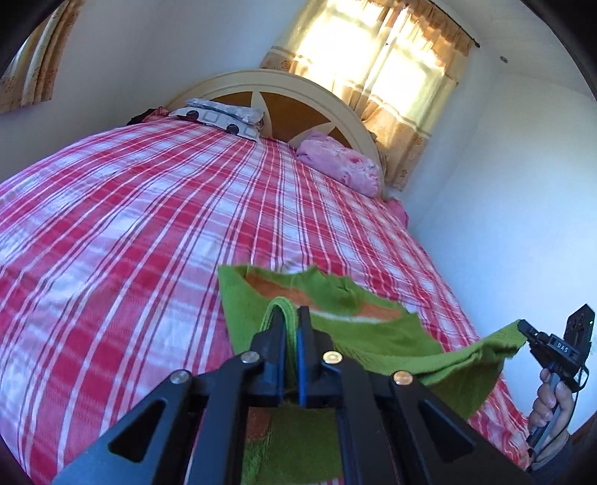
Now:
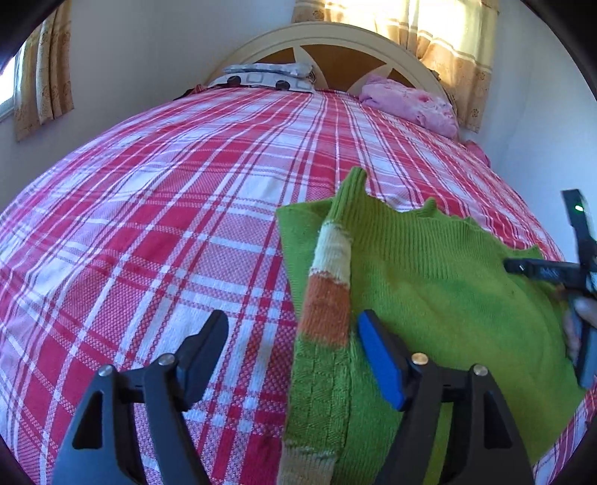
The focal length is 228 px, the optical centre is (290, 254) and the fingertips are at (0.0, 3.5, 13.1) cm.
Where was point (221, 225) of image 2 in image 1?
[184, 271]
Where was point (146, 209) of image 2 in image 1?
[134, 250]
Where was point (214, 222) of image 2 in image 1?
[180, 269]
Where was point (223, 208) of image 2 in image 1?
[184, 260]
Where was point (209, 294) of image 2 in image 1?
[180, 311]
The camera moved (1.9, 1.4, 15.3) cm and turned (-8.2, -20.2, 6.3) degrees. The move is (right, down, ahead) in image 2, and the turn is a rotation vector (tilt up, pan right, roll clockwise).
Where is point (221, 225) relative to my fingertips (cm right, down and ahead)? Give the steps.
Same point in image 1: (184, 271)
Lens distortion: too large to triangulate
Depth by eye ≈ 18.2 cm
Right of the camera ≈ -5.7 cm
Down from the camera ≈ -2.4 cm
Offset = (right, down, depth) - fingertips = (-5.7, -2.4, 18.2) - (0.0, 3.5, 13.1) = (-5.7, -5.9, 5.1) cm
Between the fingers? no
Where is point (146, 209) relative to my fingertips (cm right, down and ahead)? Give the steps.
Same point in image 1: (134, 250)
Lens distortion: too large to triangulate
Depth by eye ≈ 18.8 cm
Right of the camera ≈ -14.1 cm
Down from the camera ≈ -4.3 cm
Offset = (right, down, depth) - fingertips = (-14.1, -4.3, 18.8) - (0.0, 3.5, 13.1) = (-14.1, -7.8, 5.7) cm
Between the fingers? no
